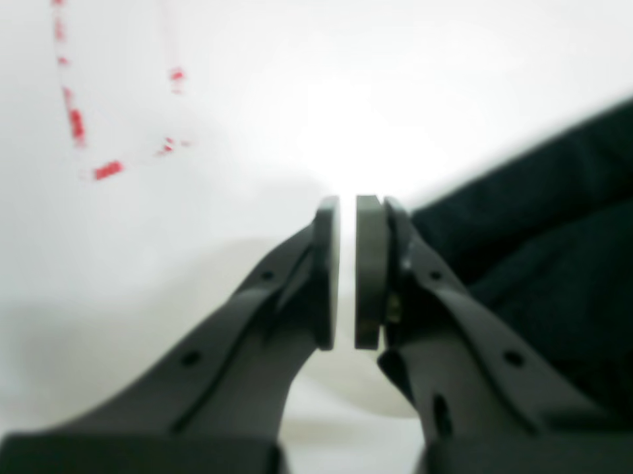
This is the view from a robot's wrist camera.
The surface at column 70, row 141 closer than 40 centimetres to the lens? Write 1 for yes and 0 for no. 1
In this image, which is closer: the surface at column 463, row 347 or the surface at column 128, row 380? surface at column 463, row 347
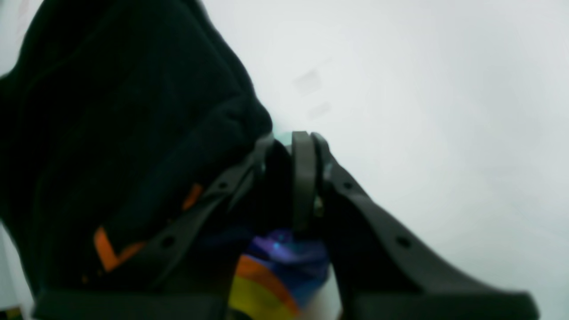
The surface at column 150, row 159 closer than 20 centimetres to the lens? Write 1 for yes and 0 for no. 1
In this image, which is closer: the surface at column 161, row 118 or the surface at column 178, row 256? surface at column 178, row 256
